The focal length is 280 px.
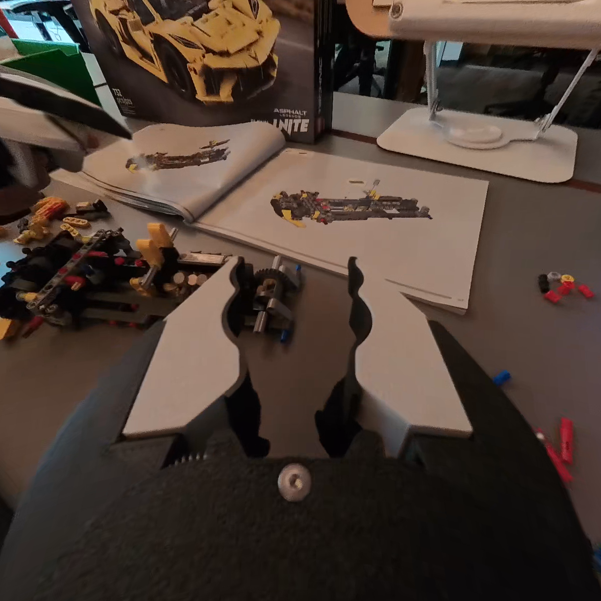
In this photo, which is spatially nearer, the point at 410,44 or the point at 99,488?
the point at 99,488

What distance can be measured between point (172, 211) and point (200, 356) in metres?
0.252

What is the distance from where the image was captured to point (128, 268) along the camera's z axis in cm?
21.0

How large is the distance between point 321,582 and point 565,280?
10.61 inches

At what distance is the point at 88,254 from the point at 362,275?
231 mm

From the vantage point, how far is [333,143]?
391 mm

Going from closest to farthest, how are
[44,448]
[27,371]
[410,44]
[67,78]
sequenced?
1. [44,448]
2. [27,371]
3. [67,78]
4. [410,44]

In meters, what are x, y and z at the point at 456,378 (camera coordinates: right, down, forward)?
(0.040, 0.020, 0.074)

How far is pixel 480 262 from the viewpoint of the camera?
9.27 inches

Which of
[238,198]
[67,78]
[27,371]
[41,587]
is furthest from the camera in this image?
[67,78]

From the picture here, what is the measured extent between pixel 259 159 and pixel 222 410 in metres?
0.343

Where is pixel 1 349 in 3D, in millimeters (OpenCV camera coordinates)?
(-219, 35, 209)

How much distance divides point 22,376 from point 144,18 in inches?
18.07

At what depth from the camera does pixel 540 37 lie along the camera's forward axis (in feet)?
0.737

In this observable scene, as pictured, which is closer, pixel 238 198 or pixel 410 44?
pixel 238 198

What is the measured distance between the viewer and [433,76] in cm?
34.6

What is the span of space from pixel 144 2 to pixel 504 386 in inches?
22.38

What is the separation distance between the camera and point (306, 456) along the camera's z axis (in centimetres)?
15.6

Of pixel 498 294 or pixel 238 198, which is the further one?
pixel 238 198

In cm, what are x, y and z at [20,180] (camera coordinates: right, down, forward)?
(-20.6, -8.9, 20.3)

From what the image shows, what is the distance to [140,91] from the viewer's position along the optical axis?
44.2cm

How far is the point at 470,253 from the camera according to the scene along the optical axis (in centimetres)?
24.0

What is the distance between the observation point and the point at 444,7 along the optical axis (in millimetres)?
236
